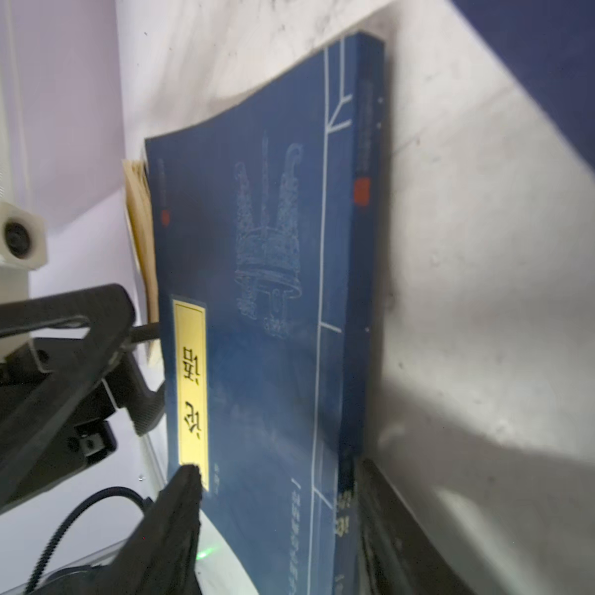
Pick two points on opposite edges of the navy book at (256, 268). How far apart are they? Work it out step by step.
Actual size ≈ 17.4 cm
Opposite edges: (240, 561), (267, 84)
Apparent size = √((267 − 240)² + (561 − 84)²) = 478 px
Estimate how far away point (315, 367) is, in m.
0.10
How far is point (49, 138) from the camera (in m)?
0.45
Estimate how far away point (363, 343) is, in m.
0.09
